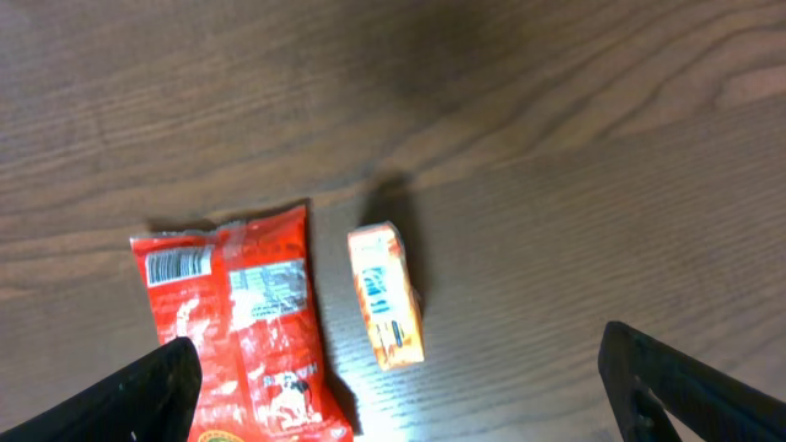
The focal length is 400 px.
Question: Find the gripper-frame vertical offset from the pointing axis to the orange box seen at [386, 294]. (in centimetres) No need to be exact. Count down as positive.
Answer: 5

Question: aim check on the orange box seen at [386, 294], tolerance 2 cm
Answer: no

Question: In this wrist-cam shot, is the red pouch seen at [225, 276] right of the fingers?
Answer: no

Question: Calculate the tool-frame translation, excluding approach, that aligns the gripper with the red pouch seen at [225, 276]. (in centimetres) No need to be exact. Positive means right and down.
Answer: -10, 6

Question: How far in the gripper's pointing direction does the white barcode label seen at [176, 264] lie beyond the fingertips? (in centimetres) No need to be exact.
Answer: 13

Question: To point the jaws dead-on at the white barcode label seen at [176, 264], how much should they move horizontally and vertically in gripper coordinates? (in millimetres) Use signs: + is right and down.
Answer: -127, 51

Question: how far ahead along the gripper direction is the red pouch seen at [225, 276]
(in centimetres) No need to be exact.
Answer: 12

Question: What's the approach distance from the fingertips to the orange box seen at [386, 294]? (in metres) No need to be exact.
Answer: 0.10

